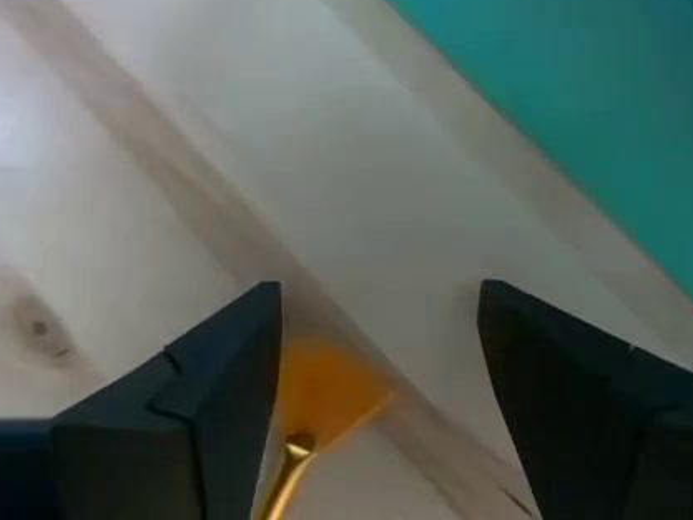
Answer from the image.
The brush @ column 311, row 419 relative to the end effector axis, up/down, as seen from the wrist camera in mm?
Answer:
down by 21
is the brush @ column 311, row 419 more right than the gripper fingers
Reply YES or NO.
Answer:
NO.
